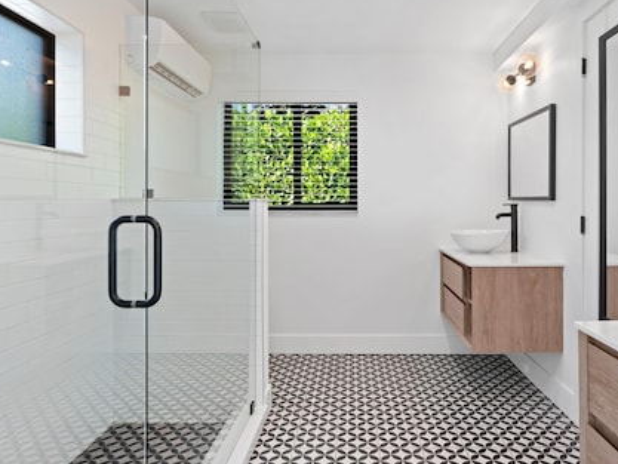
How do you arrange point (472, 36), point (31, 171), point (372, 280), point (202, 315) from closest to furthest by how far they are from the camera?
point (31, 171), point (202, 315), point (472, 36), point (372, 280)

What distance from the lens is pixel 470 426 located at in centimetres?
264

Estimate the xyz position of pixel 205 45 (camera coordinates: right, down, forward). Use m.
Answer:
(-0.44, -0.81, 2.10)

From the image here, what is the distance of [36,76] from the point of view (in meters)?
1.45

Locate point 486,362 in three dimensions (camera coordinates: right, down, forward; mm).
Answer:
(1374, 1000, 3678)

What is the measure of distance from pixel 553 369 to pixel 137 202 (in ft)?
8.57

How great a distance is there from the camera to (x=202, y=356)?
2.10 metres

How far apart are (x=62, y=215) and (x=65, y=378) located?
0.53 m

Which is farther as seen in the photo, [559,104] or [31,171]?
[559,104]

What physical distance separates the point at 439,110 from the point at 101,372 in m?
3.10

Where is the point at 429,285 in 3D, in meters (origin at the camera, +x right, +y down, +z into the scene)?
(0.99, 0.43, 3.93)

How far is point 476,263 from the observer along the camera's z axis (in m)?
2.92

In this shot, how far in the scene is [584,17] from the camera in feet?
7.94

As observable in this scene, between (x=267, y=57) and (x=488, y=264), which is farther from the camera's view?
(x=267, y=57)

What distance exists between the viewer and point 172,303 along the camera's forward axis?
1836mm

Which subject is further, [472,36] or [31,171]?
[472,36]

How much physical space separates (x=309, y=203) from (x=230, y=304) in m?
1.76

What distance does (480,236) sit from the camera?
10.6 ft

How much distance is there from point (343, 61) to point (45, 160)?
2877 millimetres

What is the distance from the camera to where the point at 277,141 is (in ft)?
13.0

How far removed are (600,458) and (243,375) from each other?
1736 millimetres

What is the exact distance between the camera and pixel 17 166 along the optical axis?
4.56ft

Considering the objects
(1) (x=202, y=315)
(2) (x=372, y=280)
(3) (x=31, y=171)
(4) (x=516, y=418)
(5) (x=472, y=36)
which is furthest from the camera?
(2) (x=372, y=280)
